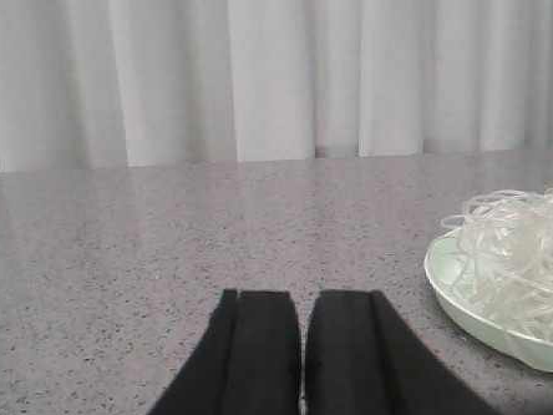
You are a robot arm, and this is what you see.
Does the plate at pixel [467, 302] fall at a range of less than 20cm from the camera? no
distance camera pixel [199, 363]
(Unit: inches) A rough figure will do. Approximately 4in.
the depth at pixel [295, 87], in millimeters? 697mm.
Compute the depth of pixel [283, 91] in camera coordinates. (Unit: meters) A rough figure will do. 0.70m, roughly.
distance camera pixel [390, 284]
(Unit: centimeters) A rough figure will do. That's 38cm.
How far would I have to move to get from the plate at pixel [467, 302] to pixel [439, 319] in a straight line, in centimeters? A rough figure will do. 2cm or so.
